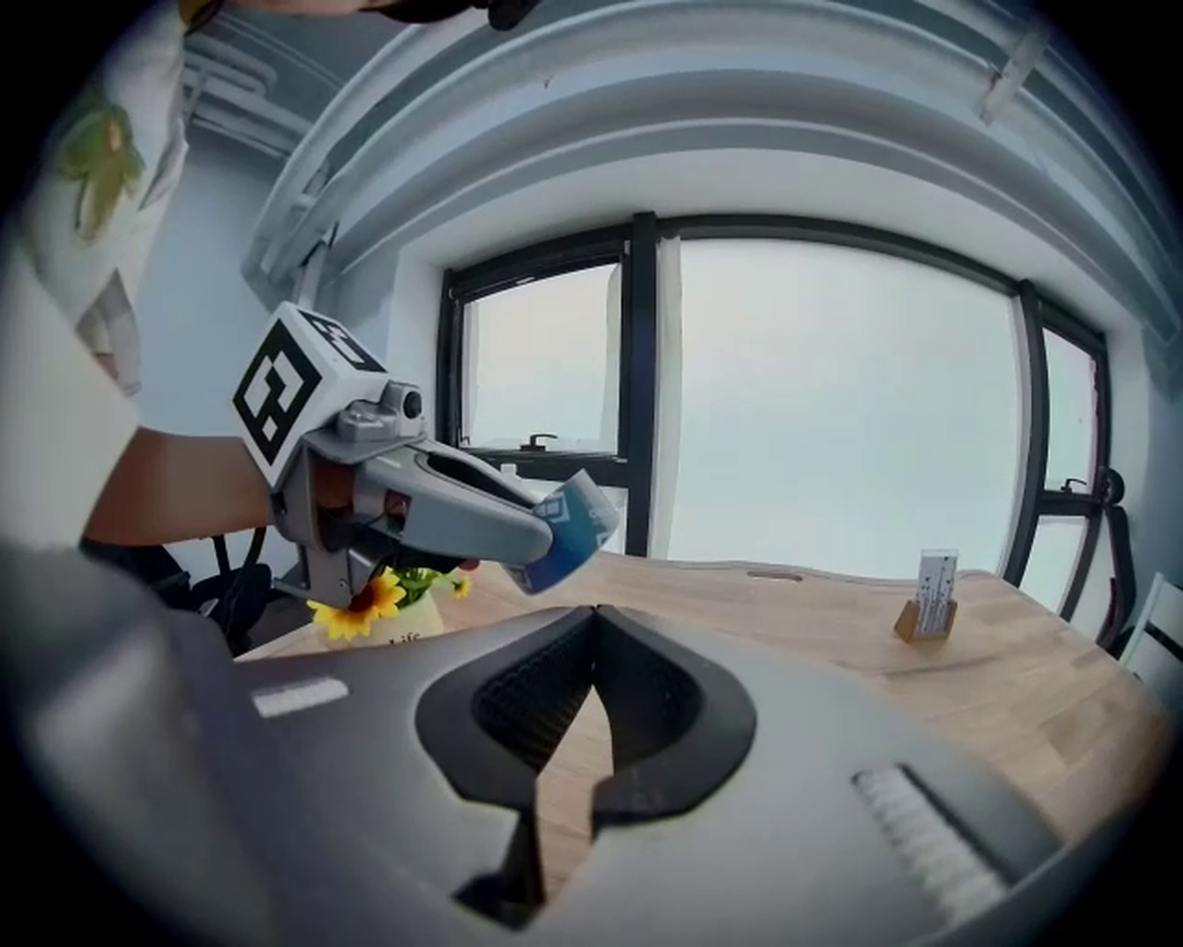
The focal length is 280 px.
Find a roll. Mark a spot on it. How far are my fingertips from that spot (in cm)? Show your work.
Where the fingertips would meet: pixel (578, 600), depth ≈ 10.7 cm
Roll: pixel (575, 524), depth ≈ 15.3 cm
Forward = object depth − fingertip depth = 15.3 − 10.7 = 4.6 cm
Right of the fingertips ≈ -0.4 cm
Down from the fingertips ≈ -2.2 cm
Total distance = √(forward² + right² + down²) = √(4.6² + (-0.4)² + (-2.2)²) = 5.1 cm
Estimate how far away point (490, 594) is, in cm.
45.8
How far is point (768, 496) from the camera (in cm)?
81.9
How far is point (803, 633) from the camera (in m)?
0.335
